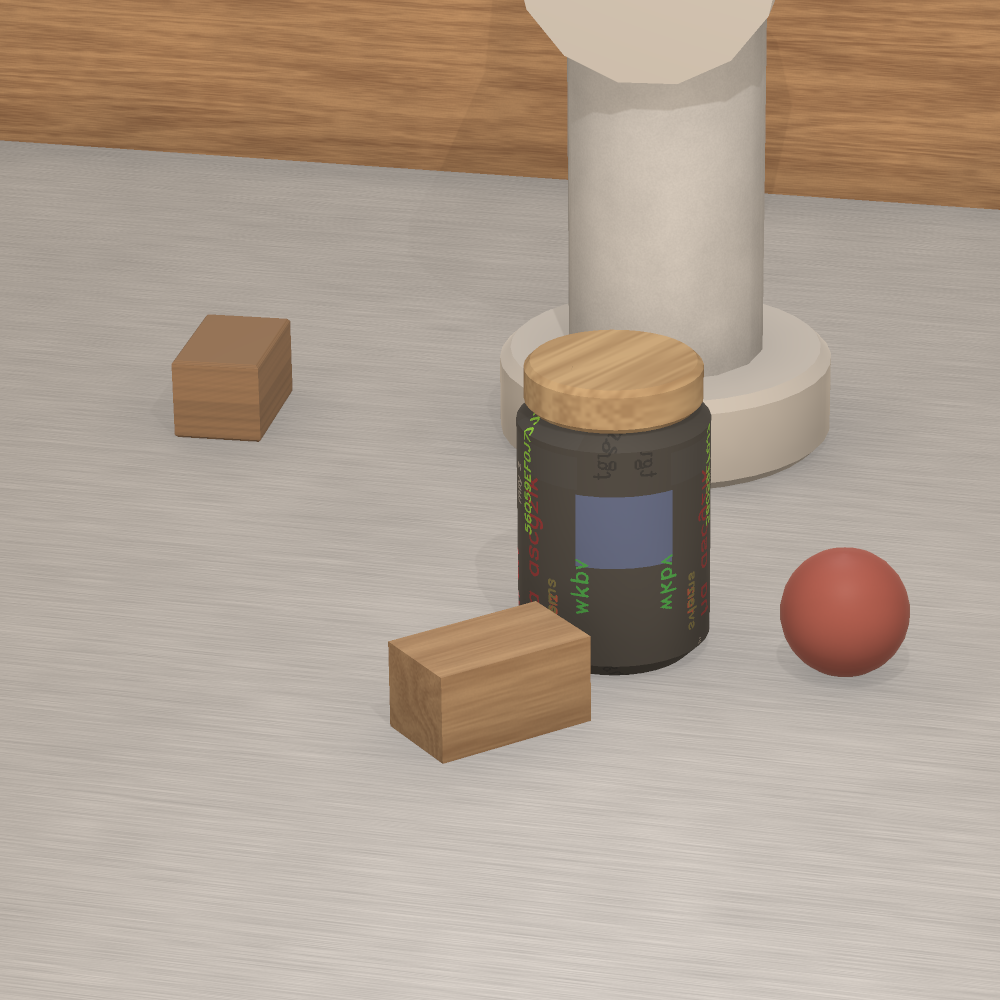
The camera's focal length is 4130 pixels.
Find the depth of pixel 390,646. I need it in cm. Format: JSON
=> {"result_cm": 132}
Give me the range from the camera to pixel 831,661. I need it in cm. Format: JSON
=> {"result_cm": 135}
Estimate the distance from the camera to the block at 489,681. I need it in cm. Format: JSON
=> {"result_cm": 131}
